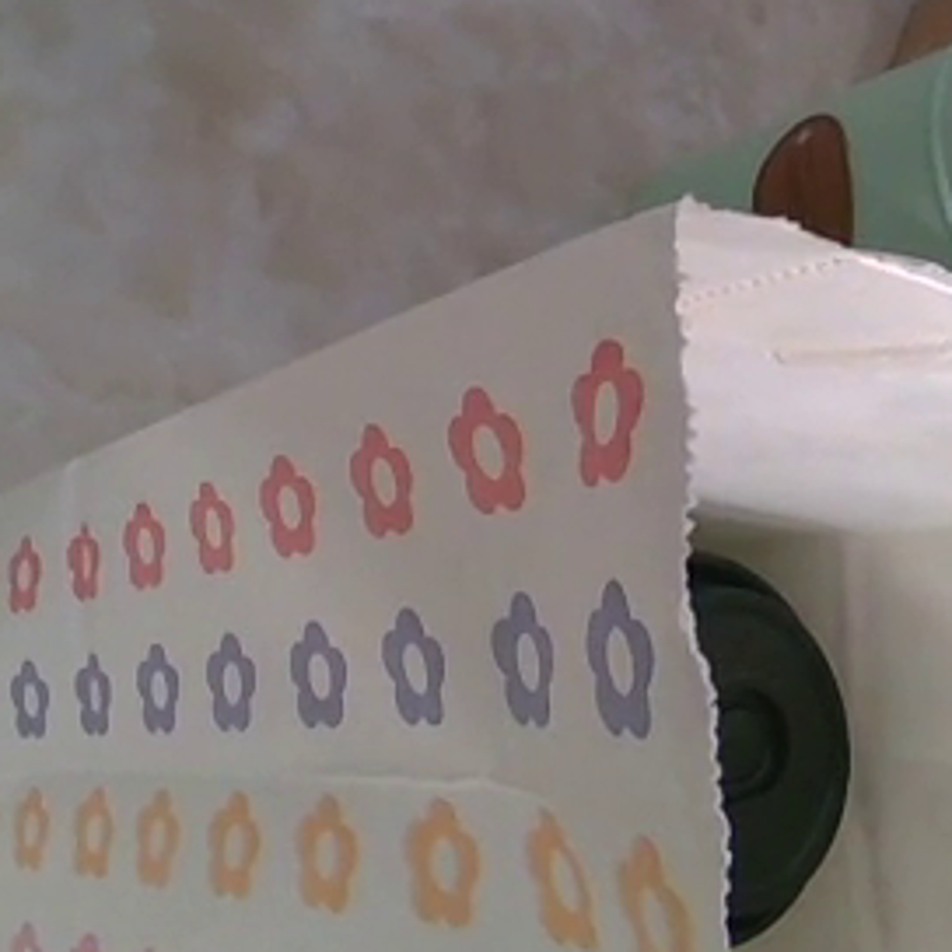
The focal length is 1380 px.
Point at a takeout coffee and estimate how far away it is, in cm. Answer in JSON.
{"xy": [771, 747], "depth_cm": 31.7}
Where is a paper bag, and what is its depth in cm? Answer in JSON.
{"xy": [397, 789], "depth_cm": 15.6}
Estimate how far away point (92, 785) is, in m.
0.225
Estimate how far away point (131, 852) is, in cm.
21.2
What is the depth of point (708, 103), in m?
0.566
